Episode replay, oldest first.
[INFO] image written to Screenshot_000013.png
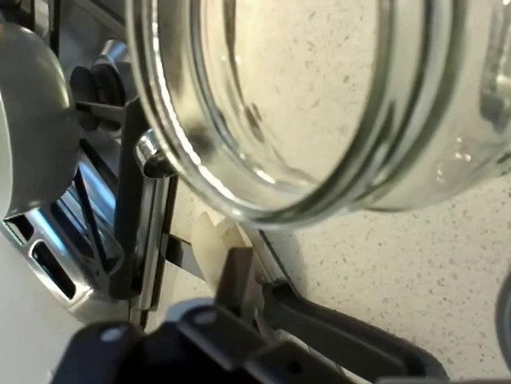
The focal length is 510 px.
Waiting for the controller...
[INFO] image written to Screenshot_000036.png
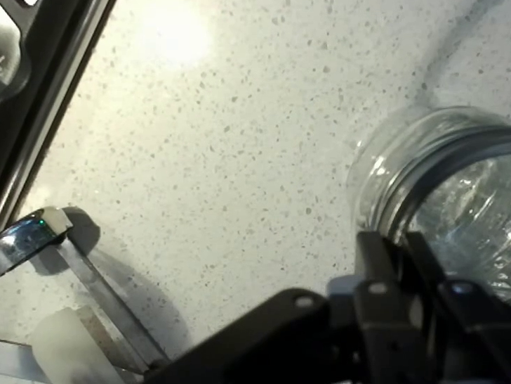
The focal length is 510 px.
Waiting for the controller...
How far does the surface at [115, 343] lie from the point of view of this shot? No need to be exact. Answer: Approximately 15 in
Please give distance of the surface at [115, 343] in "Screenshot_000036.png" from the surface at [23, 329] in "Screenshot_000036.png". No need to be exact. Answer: Approximately 3 in
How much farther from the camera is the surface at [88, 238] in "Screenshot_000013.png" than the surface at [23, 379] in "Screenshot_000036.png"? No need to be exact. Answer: 5 in
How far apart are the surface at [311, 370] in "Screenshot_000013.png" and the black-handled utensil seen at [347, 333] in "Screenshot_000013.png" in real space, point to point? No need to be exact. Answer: Approximately 9 in
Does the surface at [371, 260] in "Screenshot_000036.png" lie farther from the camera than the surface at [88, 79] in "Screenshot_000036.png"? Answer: No
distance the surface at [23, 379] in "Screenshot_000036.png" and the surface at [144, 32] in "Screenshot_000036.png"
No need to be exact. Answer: Approximately 11 in
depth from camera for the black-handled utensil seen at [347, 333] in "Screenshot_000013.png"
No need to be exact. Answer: Approximately 12 in
